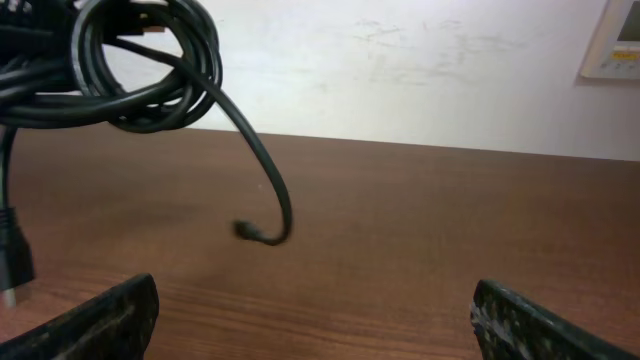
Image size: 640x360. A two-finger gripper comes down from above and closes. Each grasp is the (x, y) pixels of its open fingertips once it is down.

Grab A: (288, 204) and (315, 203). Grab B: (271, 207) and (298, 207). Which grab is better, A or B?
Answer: B

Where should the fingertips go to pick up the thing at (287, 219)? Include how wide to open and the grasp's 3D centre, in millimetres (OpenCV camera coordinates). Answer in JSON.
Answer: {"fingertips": [[263, 207], [306, 206]], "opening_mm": 45, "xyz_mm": [-35, 30, 346]}

